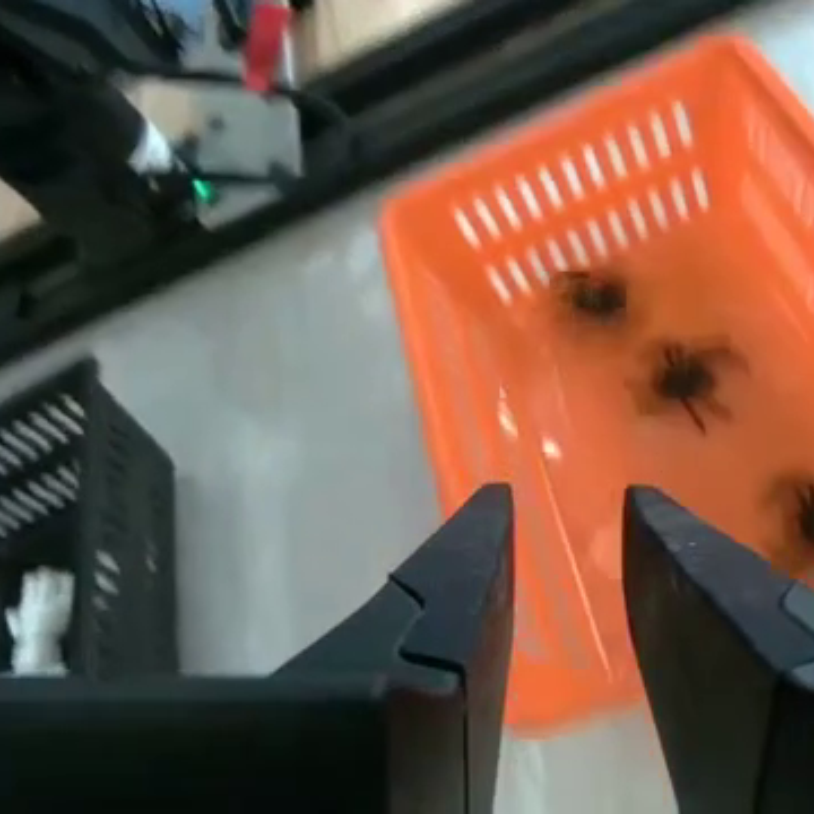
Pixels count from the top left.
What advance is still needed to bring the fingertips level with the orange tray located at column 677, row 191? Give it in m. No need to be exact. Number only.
0.14
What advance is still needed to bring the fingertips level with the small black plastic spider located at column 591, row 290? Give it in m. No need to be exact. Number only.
0.14
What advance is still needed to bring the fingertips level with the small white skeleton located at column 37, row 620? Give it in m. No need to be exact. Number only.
0.11
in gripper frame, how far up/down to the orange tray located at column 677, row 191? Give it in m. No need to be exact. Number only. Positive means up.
+0.04
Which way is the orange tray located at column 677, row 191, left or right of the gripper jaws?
right
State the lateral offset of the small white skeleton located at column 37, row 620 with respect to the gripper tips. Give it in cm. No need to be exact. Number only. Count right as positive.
-17
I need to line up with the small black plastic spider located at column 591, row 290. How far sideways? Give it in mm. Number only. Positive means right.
+15
